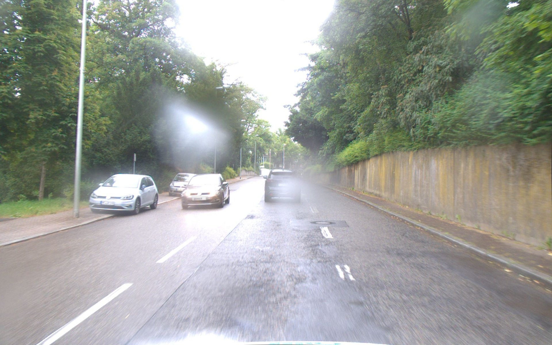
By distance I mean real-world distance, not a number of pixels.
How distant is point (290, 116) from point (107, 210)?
42.4m

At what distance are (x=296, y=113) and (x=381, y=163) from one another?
103 feet

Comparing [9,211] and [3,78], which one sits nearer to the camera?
[9,211]

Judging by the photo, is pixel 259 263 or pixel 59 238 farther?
pixel 59 238

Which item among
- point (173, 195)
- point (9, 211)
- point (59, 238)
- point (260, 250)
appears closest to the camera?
point (260, 250)

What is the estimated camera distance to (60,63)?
20884mm

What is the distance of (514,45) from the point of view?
9.95 m

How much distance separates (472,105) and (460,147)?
7.20 ft

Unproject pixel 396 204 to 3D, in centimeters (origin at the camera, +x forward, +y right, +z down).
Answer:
(2081, 522, 150)

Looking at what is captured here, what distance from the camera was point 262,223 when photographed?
1359 cm

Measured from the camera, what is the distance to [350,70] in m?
22.2

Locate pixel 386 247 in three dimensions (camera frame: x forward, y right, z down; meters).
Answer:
(9.49, 2.17, 1.51)

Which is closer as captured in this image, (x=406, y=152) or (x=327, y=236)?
(x=327, y=236)

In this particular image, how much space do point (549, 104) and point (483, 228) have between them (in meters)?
4.51

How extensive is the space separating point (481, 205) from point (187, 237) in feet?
25.2

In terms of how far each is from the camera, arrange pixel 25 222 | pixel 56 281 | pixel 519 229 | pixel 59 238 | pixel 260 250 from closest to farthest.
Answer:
pixel 56 281
pixel 260 250
pixel 519 229
pixel 59 238
pixel 25 222

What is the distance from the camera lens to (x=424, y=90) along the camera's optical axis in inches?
644

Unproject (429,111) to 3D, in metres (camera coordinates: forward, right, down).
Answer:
(15.33, 4.91, -1.83)

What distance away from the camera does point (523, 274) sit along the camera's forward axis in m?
7.22

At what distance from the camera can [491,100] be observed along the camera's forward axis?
1089 centimetres

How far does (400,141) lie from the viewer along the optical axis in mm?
21495

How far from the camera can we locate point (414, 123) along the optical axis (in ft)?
59.7

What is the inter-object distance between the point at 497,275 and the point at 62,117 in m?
19.4
